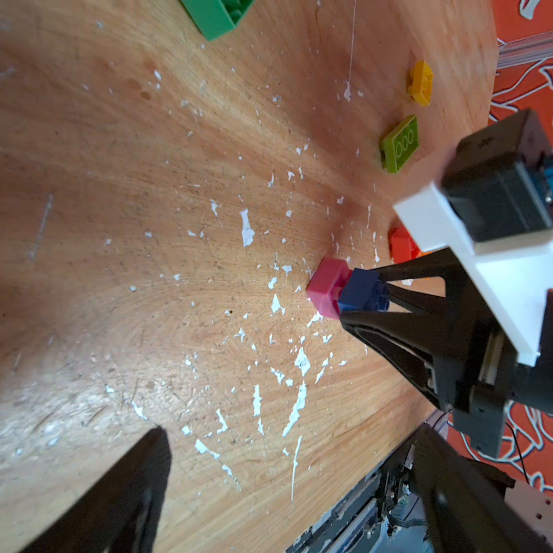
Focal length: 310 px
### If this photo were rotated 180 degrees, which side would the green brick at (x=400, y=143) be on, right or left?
Left.

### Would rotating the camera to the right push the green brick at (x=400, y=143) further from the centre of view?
No.

